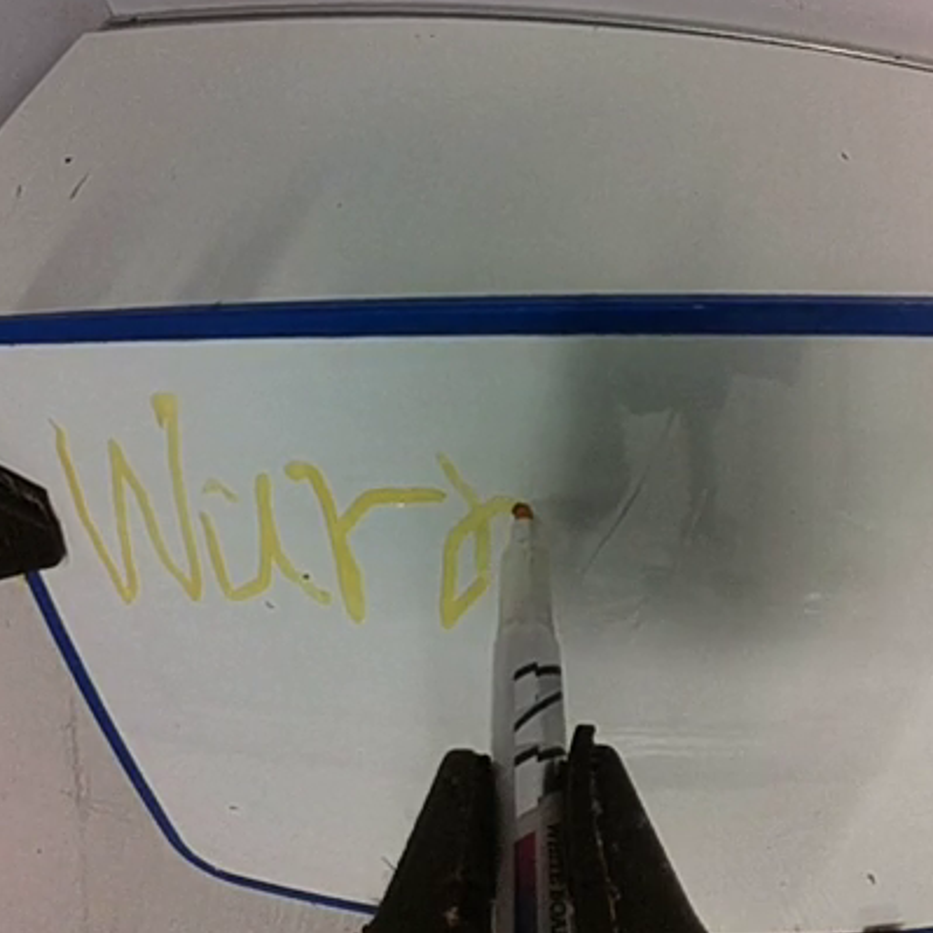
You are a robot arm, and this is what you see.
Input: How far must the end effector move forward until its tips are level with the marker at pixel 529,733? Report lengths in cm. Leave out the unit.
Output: 0.5
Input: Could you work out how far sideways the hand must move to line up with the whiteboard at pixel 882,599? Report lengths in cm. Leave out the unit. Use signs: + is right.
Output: +6.8
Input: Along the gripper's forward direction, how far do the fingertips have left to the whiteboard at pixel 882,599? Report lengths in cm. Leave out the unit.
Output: 4.9
